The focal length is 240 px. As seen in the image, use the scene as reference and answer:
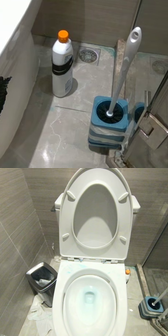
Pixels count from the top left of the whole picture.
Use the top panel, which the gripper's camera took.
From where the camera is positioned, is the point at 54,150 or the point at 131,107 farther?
the point at 54,150

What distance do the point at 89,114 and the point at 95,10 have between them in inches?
16.25

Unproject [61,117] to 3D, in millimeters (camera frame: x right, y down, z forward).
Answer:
(-81, 121, 842)

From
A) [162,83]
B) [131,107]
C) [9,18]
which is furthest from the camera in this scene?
[131,107]

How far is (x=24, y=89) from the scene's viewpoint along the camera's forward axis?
79.0 centimetres

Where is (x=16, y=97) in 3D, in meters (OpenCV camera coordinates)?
(-0.209, 0.041, 0.720)

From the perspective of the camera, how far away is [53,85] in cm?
86.4

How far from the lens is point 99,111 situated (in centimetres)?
68.0

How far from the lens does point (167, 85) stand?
1.322 ft

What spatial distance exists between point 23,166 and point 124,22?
0.664 meters

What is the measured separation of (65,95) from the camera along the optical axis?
2.934 feet

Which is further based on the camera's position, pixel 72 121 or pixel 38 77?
pixel 38 77

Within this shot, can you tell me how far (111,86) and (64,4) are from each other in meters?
0.374

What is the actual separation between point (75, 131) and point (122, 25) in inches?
18.77

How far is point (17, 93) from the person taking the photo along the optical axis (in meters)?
0.721

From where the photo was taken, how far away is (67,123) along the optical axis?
828 millimetres

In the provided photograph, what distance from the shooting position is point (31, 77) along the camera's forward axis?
870 mm
